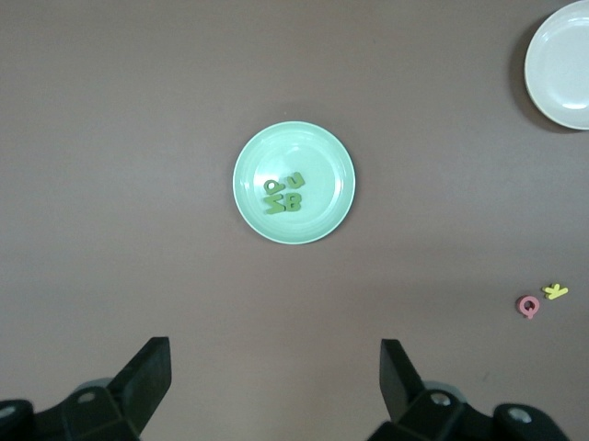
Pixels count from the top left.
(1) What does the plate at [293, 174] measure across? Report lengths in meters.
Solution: My estimate is 0.20 m.
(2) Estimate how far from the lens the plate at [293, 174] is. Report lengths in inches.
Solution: Depth: 24 in.
